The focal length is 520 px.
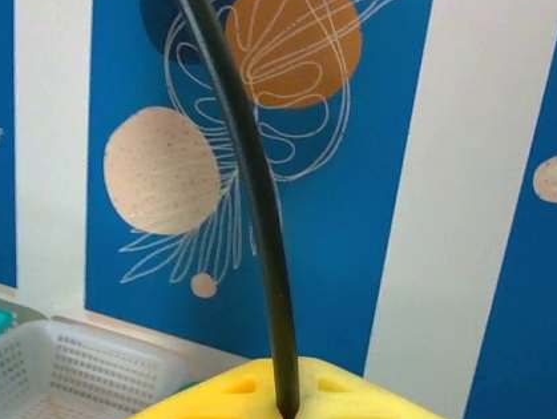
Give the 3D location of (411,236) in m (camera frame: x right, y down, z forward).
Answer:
(0.151, 0.030, 0.592)

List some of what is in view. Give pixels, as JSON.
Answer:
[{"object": "black cable", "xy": [238, 135]}]

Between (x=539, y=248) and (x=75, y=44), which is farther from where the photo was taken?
(x=75, y=44)

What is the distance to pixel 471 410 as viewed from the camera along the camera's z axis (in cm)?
61.6

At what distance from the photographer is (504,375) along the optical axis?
594 millimetres

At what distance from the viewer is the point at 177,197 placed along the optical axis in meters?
0.68

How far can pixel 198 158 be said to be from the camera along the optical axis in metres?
0.66

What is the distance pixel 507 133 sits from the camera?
535 millimetres

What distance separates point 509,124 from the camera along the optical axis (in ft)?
1.75

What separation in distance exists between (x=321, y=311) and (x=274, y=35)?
335 millimetres

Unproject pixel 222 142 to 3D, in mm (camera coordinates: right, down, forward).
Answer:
(-69, -82, 642)

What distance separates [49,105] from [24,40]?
9.3 cm

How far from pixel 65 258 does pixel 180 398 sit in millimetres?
749

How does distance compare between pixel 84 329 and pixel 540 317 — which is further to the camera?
pixel 84 329

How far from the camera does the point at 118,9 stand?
64.6 cm

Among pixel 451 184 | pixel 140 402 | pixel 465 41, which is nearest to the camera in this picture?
pixel 465 41

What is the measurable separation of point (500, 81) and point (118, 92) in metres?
0.46

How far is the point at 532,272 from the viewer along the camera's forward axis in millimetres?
558
